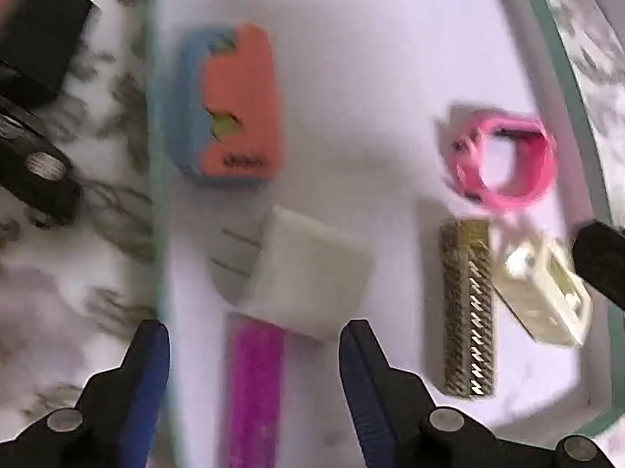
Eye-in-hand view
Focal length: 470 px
Suppose a toss meant for the black charger at <31, 36> hit the gold-and-black patterned bar instead. Did it go wide to the right or left of the target, as seen by the camera?
right
Sorting the gold-and-black patterned bar and the white charger at <301, 280> by pixel x in ascending order, which comes first, the white charger at <301, 280> or the gold-and-black patterned bar?
the white charger
If you numbered the cream hair clip and the purple tube from right to left, which would get number 1: the cream hair clip or the purple tube?
the cream hair clip
To push the cream hair clip closer to the purple tube, which way in the camera image should the gripper shove it, left or right?
left
If a marble started at the black toy car and rolled straight toward the left edge of the photo, would it cross the photo's centre line?
no
